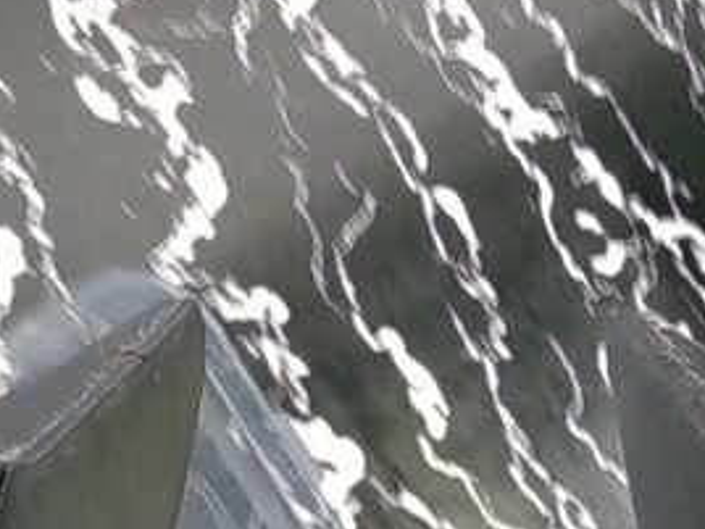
From the lens, the surface at (3, 248) is about 52.8 cm away.
From the lens, the surface at (59, 103) is about 54.0 cm away.
From the lens, the surface at (67, 114) is about 53.8 cm away.
From the lens, the surface at (203, 251) is about 51.1 cm away.
From the lens, the surface at (243, 122) is about 52.2 cm away.
From the lens, the surface at (582, 43) is about 50.1 cm away.
The distance between the lens and the surface at (269, 46) is 52.8 cm.
Going straight from the surface at (203, 251) to the surface at (582, 43) covers 21.4 cm.
